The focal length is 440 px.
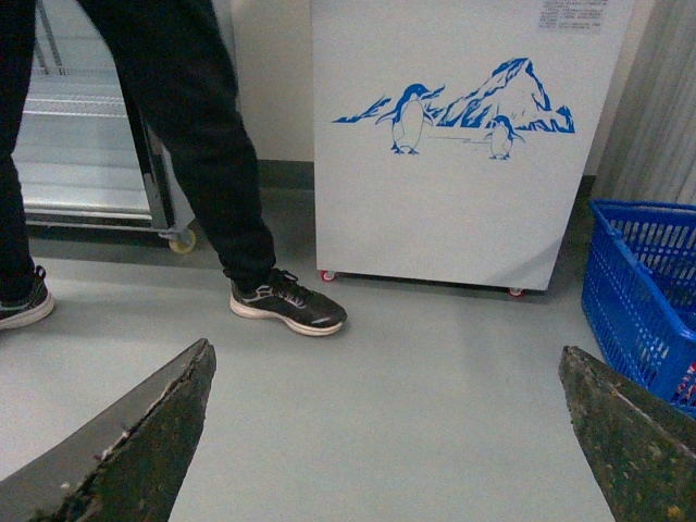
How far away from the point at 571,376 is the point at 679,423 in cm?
2.4

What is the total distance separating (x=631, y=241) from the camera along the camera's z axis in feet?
2.932

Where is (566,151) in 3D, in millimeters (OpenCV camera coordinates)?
(405, -214, 801)

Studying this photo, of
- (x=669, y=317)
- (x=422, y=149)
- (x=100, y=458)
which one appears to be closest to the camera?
(x=100, y=458)

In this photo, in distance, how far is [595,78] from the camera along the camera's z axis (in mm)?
731

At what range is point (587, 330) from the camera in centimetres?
94.3

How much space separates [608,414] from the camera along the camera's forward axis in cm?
8.3

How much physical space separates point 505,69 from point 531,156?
0.547 feet

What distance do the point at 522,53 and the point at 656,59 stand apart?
54.6 centimetres

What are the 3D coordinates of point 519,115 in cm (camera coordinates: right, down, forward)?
(31.0, -27.3, 77.9)

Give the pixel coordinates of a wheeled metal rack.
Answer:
[88, 143]

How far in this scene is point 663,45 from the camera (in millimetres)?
1005

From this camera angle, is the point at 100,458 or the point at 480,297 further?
the point at 480,297

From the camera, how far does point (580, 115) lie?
76.5cm

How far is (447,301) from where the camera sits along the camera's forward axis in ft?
3.302

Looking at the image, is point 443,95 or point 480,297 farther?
point 480,297

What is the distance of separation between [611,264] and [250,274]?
70.7 centimetres

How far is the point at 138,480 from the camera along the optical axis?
71mm
